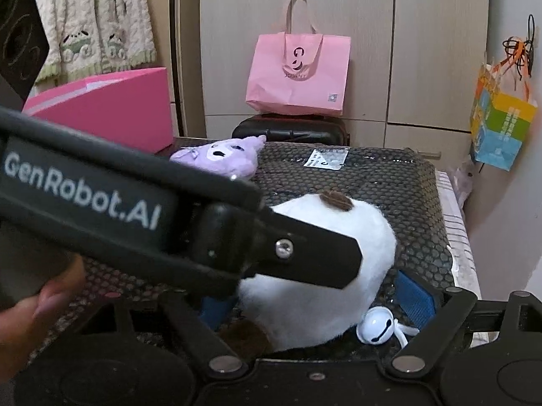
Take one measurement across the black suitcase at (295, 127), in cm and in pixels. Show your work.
Real size ≈ 34.6 cm
Opposite edges: (238, 124), (347, 131)
Apparent size = √((347 − 238)² + (131 − 124)²) = 109 px
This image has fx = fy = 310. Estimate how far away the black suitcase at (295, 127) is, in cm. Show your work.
Depth = focal length × real size / apparent size = 310 × 34.6 / 109 = 98.4 cm
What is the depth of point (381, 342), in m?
0.136
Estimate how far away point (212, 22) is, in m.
0.952
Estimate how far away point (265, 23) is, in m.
0.942
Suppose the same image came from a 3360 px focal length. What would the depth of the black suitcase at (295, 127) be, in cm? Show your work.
Depth = focal length × real size / apparent size = 3360 × 34.6 / 109 = 1066.6 cm
